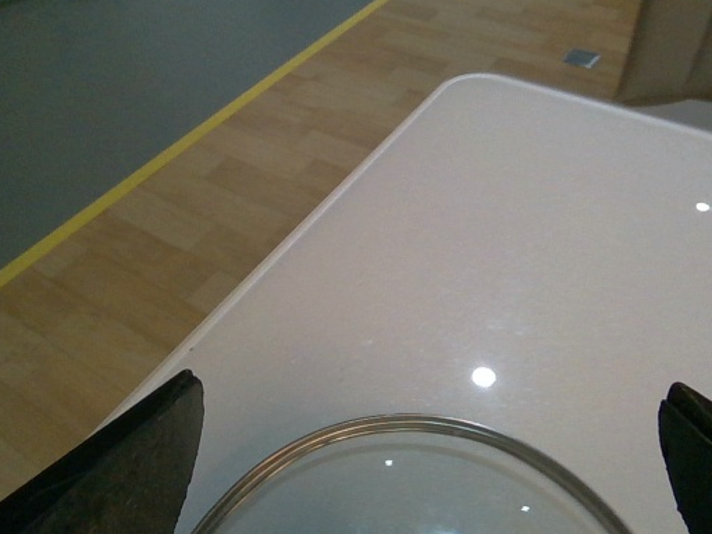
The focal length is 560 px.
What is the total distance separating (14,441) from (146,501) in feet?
4.126

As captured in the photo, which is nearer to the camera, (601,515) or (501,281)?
(601,515)

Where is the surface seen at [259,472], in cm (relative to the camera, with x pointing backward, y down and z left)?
(-28.4, 10.5, 4.9)

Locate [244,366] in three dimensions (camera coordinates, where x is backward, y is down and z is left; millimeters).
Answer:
(-345, 62, 69)

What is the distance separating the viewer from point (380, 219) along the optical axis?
1.428 ft

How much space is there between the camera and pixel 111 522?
0.240ft

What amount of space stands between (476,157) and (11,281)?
4.441 feet

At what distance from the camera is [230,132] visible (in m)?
1.875

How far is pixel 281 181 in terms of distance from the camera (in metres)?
1.685

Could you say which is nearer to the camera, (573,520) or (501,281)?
(573,520)

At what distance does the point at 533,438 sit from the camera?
0.980ft

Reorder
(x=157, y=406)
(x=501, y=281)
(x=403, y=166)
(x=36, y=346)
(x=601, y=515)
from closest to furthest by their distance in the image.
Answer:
(x=157, y=406) < (x=601, y=515) < (x=501, y=281) < (x=403, y=166) < (x=36, y=346)

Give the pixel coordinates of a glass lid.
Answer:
(408, 520)

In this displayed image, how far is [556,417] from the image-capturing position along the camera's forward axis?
1.007ft

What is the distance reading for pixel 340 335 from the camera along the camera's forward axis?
1.178 feet

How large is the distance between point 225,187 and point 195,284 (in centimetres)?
39.0

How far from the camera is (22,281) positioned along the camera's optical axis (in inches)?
55.81

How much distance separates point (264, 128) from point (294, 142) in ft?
0.452
